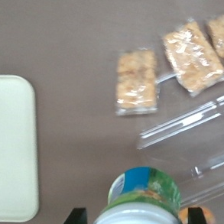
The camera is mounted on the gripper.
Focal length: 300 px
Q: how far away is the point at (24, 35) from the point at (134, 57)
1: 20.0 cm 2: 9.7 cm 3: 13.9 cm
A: 1
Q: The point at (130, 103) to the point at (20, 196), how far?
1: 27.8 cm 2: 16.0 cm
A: 1
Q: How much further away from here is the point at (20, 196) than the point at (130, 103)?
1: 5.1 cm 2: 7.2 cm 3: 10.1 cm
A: 3
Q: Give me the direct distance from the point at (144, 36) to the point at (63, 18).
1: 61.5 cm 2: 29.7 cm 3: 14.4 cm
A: 3
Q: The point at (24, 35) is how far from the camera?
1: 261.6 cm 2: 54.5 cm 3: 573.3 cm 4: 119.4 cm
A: 2
